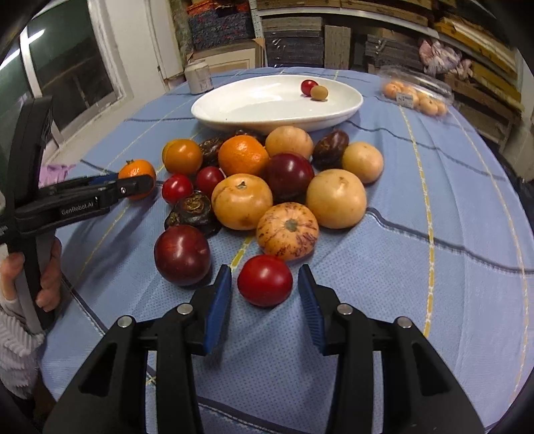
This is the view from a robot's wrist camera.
<question>After a 90-degree counterclockwise rotation of the image, is the small red fruit at (264, 279) positioned below or above the small brownish-yellow round fruit at (362, 159)? Format: JSON</question>
<answer>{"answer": "below"}</answer>
<question>Measuring how far the small brownish-yellow round fruit at (362, 159) is from the small red fruit at (264, 279), with the tape's end hooked on the small red fruit at (264, 279), which way does the tape run across the photo: left or right? Format: JSON</question>
<answer>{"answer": "right"}</answer>
<question>If a lamp at the camera lit two equally pale objects, which would get less light, the small brownish-yellow round fruit at (362, 159) or the small red fruit at (264, 279)? Format: JSON</question>
<answer>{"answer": "the small brownish-yellow round fruit"}</answer>
